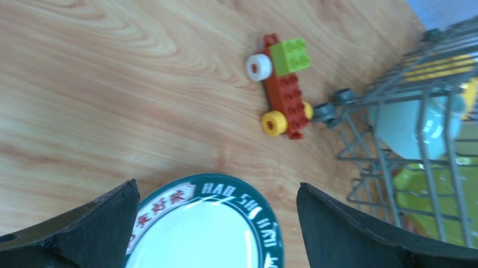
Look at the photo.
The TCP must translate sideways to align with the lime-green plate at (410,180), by 305 mm to the right.
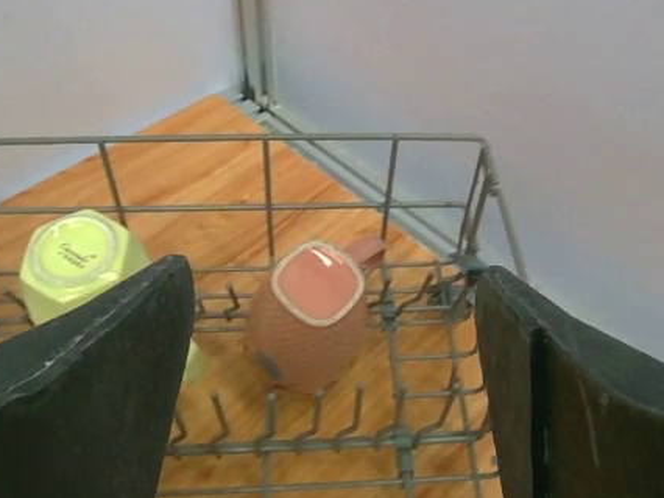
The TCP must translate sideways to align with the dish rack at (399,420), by 35 mm to the right.
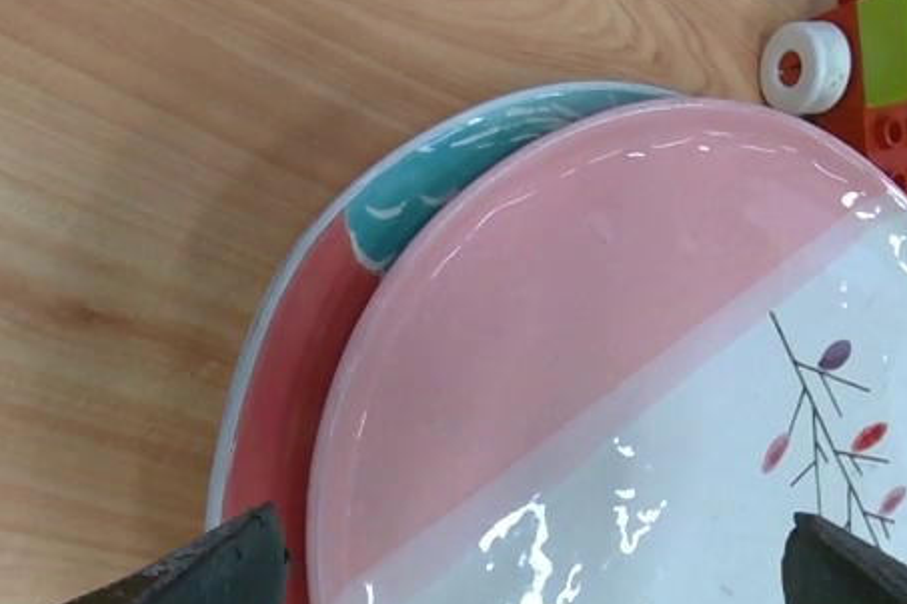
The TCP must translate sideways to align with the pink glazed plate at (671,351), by 34 mm to the right.
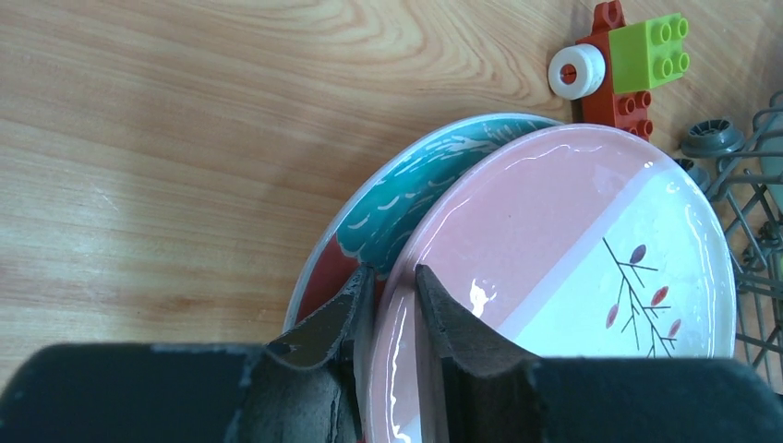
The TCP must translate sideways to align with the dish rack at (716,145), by 225 mm to the right.
